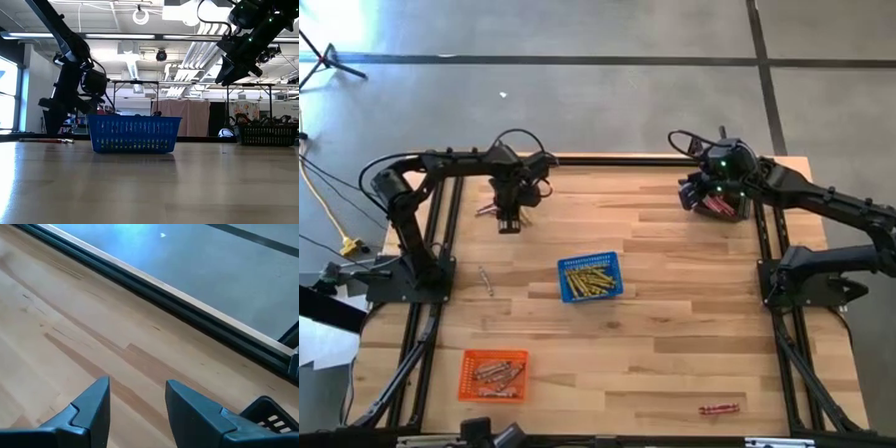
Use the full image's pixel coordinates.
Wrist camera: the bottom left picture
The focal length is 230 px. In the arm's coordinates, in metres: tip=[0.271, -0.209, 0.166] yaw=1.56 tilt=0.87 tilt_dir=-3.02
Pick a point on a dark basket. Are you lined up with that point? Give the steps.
Dark basket: at (275, 418)
Spot straight below the gripper: (155, 436)
Offset right in the image ≈ 0.118 m
Offset up in the image ≈ 0.008 m
Image right, in the arm's axes = (cos(yaw), sin(yaw)) = (cos(1.56), sin(1.56)) = (0.011, 1.000)
Image up, in the arm's axes = (-sin(yaw), cos(yaw)) = (-1.000, 0.011)
Move = offset right × image right + offset up × image up = 0.118 × (0.011, 1.000) + 0.008 × (-1.000, 0.011) = (-0.007, 0.118) m
Goal = tip + move = (0.271, -0.209) + (-0.007, 0.118) = (0.264, -0.091) m
Distance to move = √((-0.007)² + 0.118²) = 0.118 m
Lined up (within 0.02 m)? 0.118 ≥ 0.02, so no
